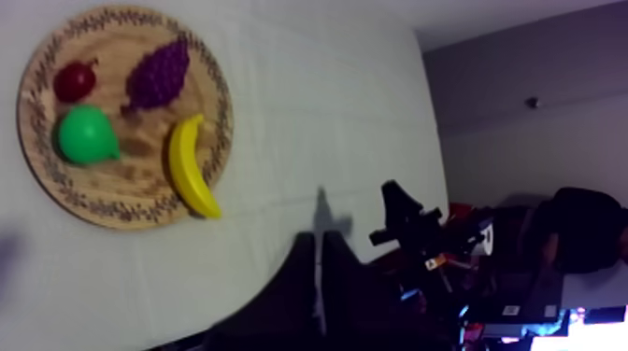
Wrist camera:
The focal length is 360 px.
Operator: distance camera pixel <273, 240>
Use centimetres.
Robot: Maybe 61.2 centimetres.
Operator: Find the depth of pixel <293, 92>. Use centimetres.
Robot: The camera is 74.2 centimetres from pixel <293, 92>.
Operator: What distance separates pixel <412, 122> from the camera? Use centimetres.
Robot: Approximately 113.7 centimetres.
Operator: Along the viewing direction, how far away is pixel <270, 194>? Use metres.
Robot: 0.629 metres or so.
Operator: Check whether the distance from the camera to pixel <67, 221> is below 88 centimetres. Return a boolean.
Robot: True
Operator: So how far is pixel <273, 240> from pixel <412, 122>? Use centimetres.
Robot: 71.4 centimetres or so.
